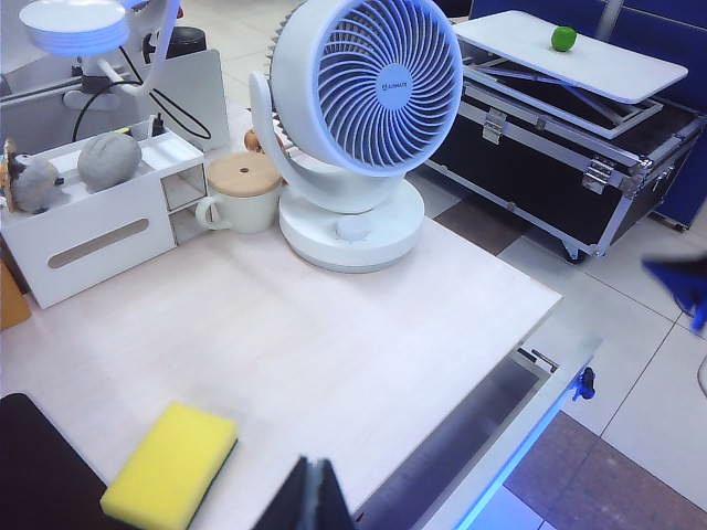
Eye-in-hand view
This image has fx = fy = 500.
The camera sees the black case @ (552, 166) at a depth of 171.8 cm.
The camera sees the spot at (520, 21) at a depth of 197.9 cm.
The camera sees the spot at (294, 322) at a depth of 59.9 cm.
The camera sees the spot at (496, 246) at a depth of 189.7 cm.
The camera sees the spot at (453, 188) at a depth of 216.8 cm.
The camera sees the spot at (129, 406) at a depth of 50.3 cm.
